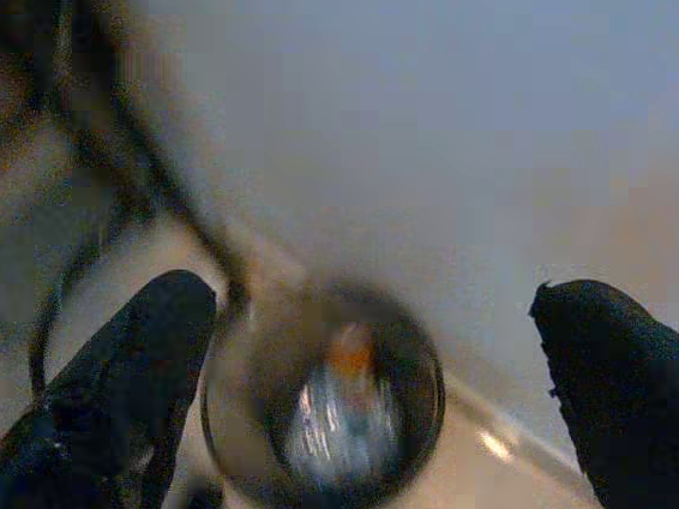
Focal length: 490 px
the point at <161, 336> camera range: 78 millimetres.
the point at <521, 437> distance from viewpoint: 645 millimetres.
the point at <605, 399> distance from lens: 78 millimetres.
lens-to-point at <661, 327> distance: 77 millimetres.
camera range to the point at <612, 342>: 78 millimetres.
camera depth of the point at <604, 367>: 79 millimetres.
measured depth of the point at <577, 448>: 86 millimetres.
